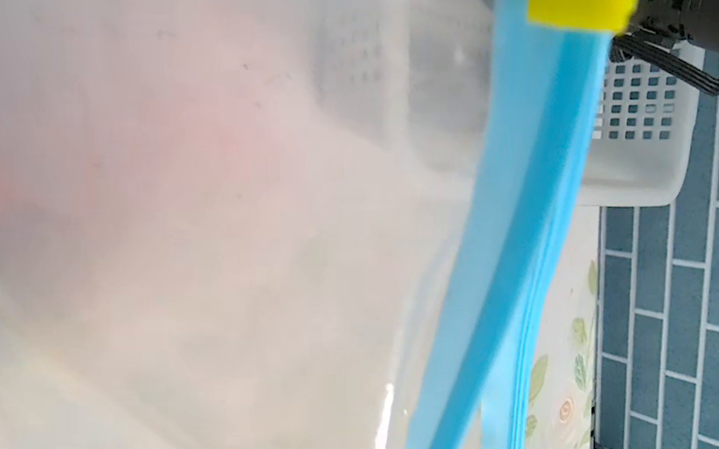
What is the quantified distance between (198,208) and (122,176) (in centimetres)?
4.1

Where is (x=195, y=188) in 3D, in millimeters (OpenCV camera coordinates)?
(-87, -16, 323)

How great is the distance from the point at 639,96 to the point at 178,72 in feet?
1.264

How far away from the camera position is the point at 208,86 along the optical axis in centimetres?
32.4

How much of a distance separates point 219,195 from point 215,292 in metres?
0.050

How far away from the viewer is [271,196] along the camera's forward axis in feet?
1.145

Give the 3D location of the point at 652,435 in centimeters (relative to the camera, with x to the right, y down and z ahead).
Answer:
(36.3, 24.5, 68.5)

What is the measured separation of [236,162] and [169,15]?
7.5cm

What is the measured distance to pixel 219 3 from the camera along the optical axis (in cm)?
32.4

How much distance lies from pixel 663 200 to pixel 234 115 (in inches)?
13.77

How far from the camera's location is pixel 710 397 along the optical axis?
62.4cm

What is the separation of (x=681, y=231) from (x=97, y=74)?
59.1cm

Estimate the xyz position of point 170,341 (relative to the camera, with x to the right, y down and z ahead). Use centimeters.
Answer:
(-10.1, 6.0, 32.1)

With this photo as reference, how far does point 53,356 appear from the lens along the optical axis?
0.936 feet

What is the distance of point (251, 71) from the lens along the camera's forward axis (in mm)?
338

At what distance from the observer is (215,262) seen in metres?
0.333

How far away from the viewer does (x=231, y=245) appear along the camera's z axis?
338mm

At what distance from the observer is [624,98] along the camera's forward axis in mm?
509
